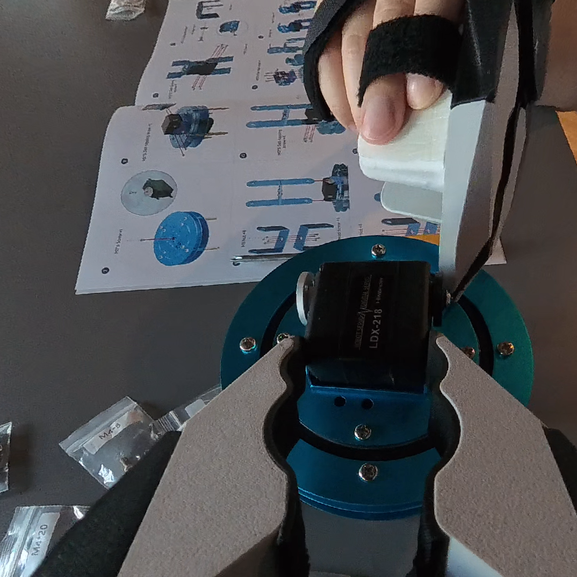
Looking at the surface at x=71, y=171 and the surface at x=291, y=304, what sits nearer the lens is the surface at x=291, y=304.
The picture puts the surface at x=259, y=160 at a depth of 37 centimeters.
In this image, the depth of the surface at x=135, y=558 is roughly 7 centimeters.
